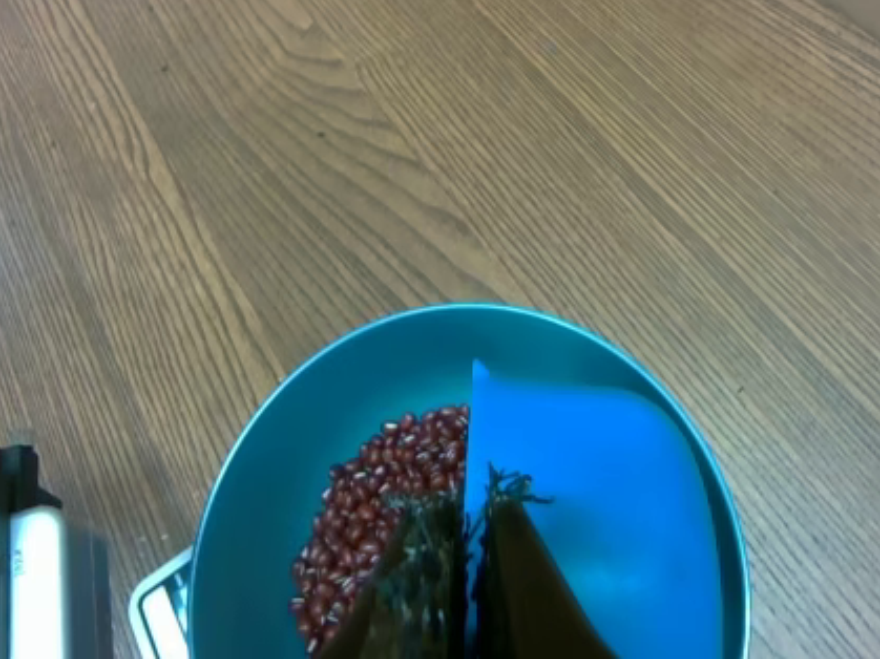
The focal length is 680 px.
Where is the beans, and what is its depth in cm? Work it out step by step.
Position in the image: (368, 515)
Edges: (290, 602), (456, 405)
Size in the image = √((456 − 290)² + (602 − 405)²) = 258 px
True size ≈ 9.4 cm
Distance = focal length × true size ÷ size in the image = 680 × 9.4 ÷ 258 = 24.8 cm
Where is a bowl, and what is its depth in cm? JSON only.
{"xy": [248, 515], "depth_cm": 23.1}
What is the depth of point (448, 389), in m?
0.273
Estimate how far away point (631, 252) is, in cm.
34.9
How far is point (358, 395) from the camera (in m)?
0.258
